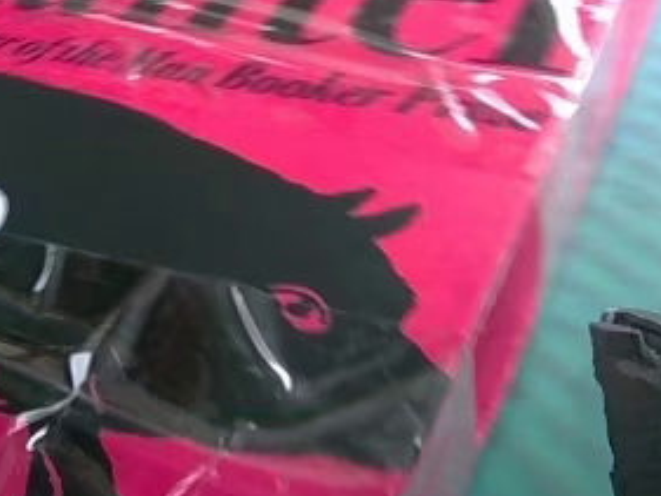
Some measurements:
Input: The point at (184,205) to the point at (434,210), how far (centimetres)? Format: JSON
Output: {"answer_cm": 3.4}
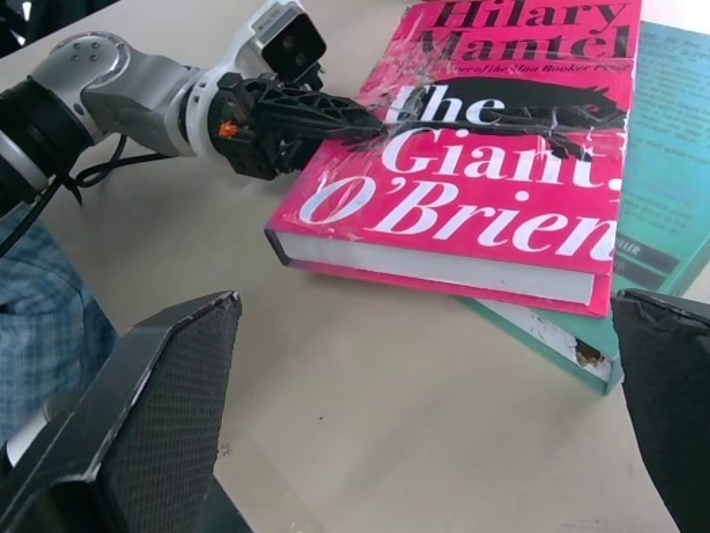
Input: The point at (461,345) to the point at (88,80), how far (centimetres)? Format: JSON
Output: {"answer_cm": 27.2}
